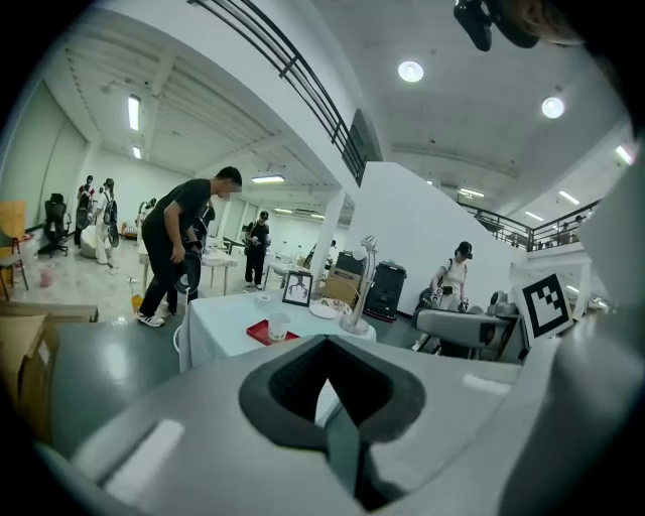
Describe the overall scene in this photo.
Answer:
This is a wide fisheye view of a large, bright indoor space with white walls, ceiling lights and upper-level railings. Several people are standing or working around the room, one of them bending forward on the left. In the middle is a table draped with a cloth and holding several small items, with part of the gripper in the foreground.
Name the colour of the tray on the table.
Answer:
The tray is red.
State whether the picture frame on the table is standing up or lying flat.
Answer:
The picture frame is standing up.
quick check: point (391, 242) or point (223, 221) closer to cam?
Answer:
Point (391, 242)
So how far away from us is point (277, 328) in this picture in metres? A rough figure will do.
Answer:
Roughly 0.4 m
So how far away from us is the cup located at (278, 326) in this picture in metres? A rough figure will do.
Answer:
Roughly 0.4 m
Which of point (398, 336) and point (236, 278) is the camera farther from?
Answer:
Point (236, 278)
